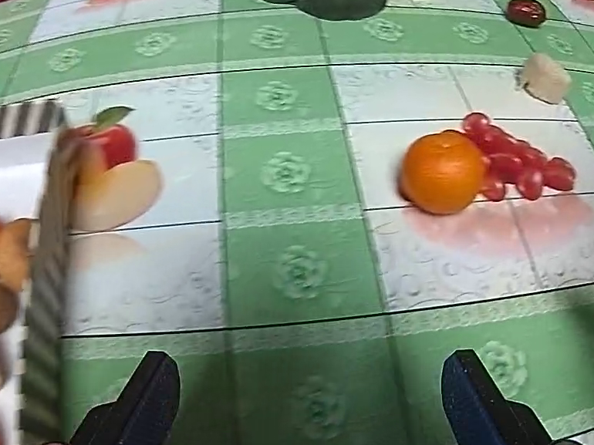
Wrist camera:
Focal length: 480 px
Say the orange seen at (441, 168) is blown leftward. Does it drift toward the middle or the edge of the image? -> The middle
If the image is split into two equal columns numbered 0 and 1 from the right, which holds the orange seen at (441, 168), column 1 or column 0? -> Column 0
